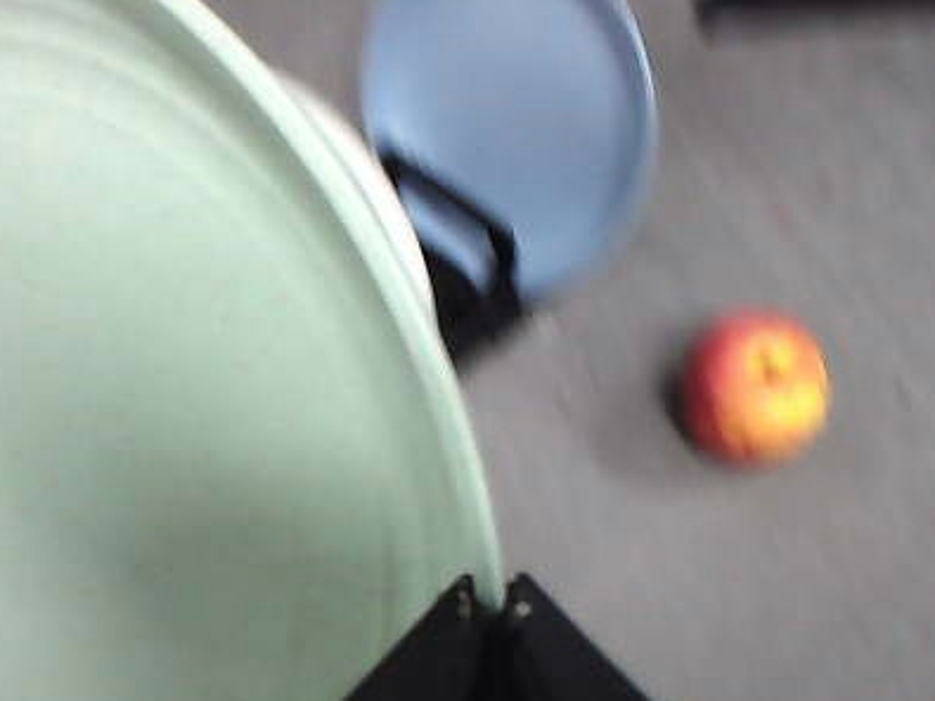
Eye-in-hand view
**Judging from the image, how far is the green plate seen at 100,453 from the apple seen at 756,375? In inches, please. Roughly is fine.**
17

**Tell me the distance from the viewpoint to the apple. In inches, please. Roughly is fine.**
21

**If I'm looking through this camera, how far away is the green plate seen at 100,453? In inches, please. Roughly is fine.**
6

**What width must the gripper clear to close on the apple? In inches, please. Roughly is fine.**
3

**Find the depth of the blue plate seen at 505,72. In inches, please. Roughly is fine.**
23

